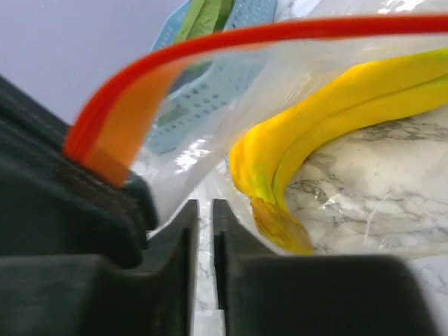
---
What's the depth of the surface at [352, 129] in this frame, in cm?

23 centimeters

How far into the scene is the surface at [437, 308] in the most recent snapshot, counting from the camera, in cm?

15 centimeters

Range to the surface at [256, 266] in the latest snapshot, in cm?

3 centimeters

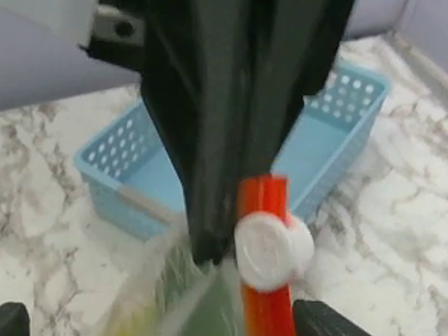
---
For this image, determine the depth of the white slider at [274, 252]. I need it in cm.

12 centimeters

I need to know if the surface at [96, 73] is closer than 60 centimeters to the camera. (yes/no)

no

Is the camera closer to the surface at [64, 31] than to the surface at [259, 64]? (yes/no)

no

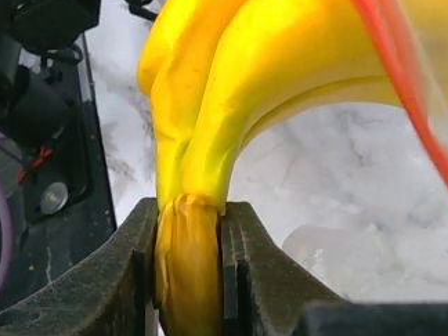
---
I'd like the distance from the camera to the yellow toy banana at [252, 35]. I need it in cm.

13 centimeters

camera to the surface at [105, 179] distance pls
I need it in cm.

46 centimeters

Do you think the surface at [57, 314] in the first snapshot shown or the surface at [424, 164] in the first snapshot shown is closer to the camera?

the surface at [57, 314] in the first snapshot shown

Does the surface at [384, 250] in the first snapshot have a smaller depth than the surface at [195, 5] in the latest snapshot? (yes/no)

no

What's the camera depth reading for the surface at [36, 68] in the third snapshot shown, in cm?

57 centimeters

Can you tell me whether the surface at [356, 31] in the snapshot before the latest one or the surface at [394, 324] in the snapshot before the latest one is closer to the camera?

the surface at [394, 324] in the snapshot before the latest one

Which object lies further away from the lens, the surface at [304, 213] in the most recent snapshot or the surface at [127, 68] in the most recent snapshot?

the surface at [127, 68] in the most recent snapshot

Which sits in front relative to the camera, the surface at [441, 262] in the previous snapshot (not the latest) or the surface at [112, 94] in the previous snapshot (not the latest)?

the surface at [441, 262] in the previous snapshot (not the latest)

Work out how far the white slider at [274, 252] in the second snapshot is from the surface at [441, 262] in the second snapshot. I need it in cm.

53 centimeters

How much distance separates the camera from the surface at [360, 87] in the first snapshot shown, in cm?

19 centimeters

